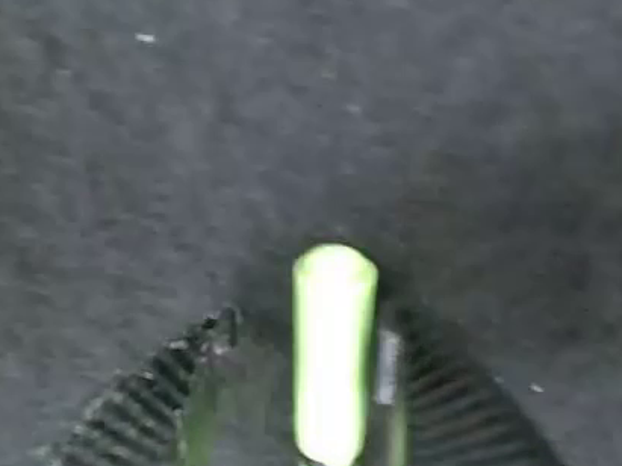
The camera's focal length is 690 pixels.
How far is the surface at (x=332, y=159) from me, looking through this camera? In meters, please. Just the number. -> 0.11
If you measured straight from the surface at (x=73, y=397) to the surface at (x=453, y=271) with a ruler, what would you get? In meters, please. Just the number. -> 0.08
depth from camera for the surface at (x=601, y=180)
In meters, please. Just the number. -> 0.11
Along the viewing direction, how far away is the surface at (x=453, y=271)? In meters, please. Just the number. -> 0.12
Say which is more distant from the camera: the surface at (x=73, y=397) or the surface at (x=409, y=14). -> surface at (x=73, y=397)
